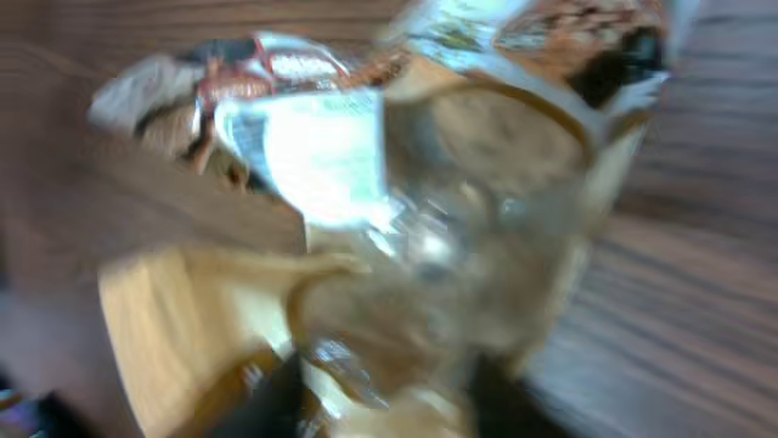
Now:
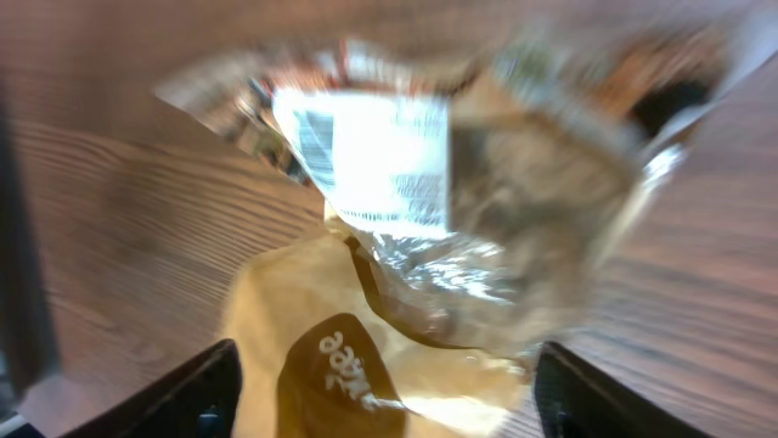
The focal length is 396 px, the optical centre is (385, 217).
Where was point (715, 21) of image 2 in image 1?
out of view
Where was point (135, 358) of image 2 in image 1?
[71, 281]
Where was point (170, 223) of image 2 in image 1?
[103, 143]
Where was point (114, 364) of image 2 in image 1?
[53, 287]
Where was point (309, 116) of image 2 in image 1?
moved
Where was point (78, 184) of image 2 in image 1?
[23, 99]
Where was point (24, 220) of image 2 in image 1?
out of view
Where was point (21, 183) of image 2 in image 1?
out of view
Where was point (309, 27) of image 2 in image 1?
out of view
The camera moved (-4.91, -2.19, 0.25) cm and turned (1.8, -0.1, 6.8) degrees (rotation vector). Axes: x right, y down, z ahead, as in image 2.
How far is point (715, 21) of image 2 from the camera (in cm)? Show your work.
Match in image 1: out of view, so can't triangulate
Depth by eye ≈ 10.9 cm
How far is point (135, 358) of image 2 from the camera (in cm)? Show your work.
Match in image 1: (71, 281)
Lens distortion: small
With the camera's turn undone = (71, 281) rotated by (-1.8, 0.1, -6.8) degrees = (80, 331)
Disparity in x = 80 - 135 = -55 px
Pixels from centre = 80 - 385 = -305 px
Depth = (focal length * move right - pixels from centre * move ahead) / disparity = (396 * (-4.91) - (-305) * 0.25) / (-55) = (-1944.36 - (-76.25)) / (-55) = -1868.11 / (-55) = 34.0 cm
